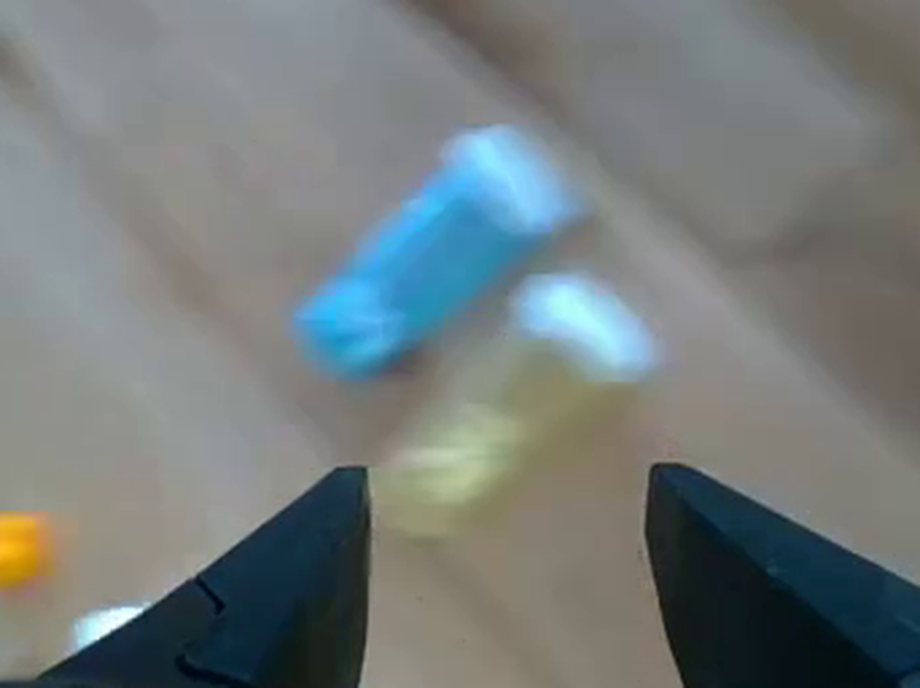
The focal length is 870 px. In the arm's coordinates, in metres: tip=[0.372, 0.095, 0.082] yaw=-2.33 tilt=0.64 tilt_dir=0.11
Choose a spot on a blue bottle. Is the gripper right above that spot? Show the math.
Blue bottle: pixel (490, 205)
Going straight down, the gripper lands at: (694, 448)
Gap right in the image ≈ -0.038 m
Gap up in the image ≈ 0.052 m
Image right, in the arm's axes = (cos(yaw), sin(yaw)) = (cos(-2.33), sin(-2.33)) = (-0.688, -0.725)
Image up, in the arm's axes = (-sin(yaw), cos(yaw)) = (0.725, -0.688)
Move = gap right × image right + gap up × image up = -0.038 × (-0.688, -0.725) + 0.052 × (0.725, -0.688) = (0.064, -0.008) m
New position = tip + move = (0.372, 0.095) + (0.064, -0.008) = (0.436, 0.087) m
Distance to move = √(0.064² + (-0.008)²) = 0.064 m
Lined up (within 0.02 m)? 0.064 ≥ 0.02, so no
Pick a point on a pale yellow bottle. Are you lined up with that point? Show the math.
Pale yellow bottle: pixel (574, 353)
Going straight down, the gripper lands at: (694, 448)
Gap right in the image ≈ -0.020 m
Gap up in the image ≈ 0.020 m
Image right, in the arm's axes = (cos(yaw), sin(yaw)) = (cos(-2.33), sin(-2.33)) = (-0.688, -0.725)
Image up, in the arm's axes = (-sin(yaw), cos(yaw)) = (0.725, -0.688)
Move = gap right × image right + gap up × image up = -0.020 × (-0.688, -0.725) + 0.020 × (0.725, -0.688) = (0.028, 0.001) m
New position = tip + move = (0.372, 0.095) + (0.028, 0.001) = (0.400, 0.096) m
Distance to move = √(0.028² + 0.001²) = 0.028 m
Lined up (within 0.02 m)? 0.028 ≥ 0.02, so no
